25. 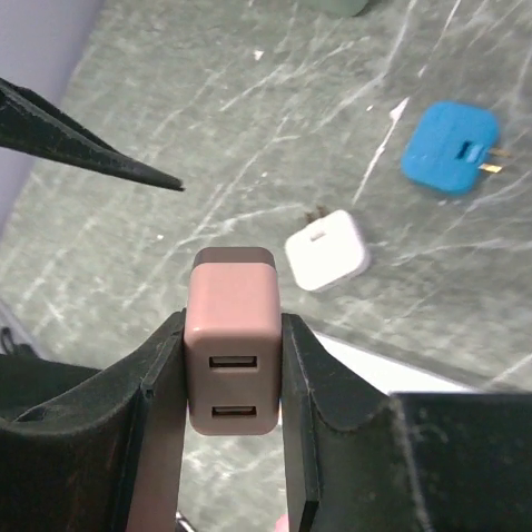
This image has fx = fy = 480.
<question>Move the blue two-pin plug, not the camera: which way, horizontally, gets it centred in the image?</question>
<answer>Left.</answer>
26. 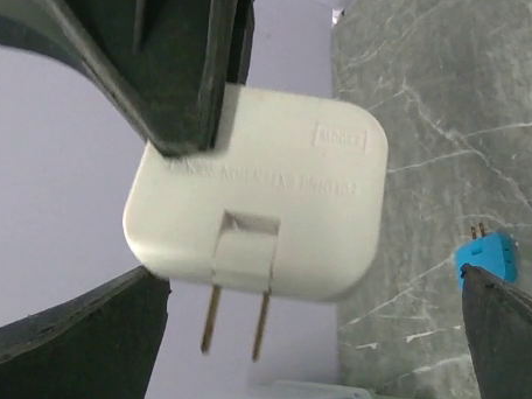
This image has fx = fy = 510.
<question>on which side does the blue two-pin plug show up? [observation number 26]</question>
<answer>Right.</answer>
